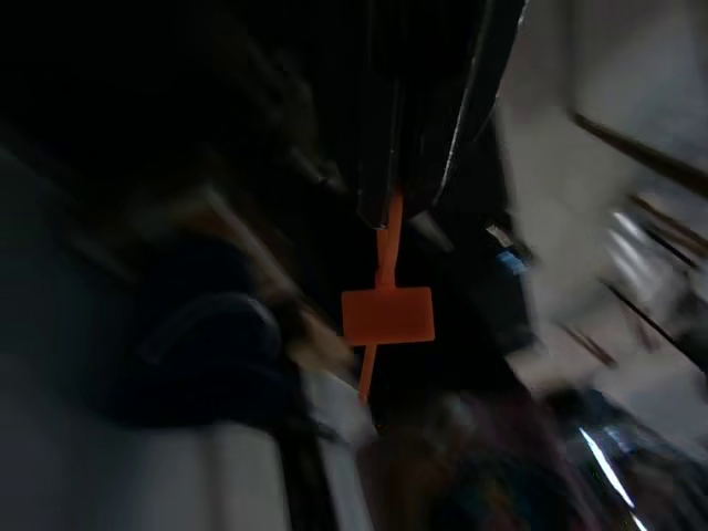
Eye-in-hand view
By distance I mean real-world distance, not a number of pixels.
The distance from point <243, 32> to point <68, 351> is 74.2cm.
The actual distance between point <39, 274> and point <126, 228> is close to 18.2cm.
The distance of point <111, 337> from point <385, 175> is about 98.7cm.
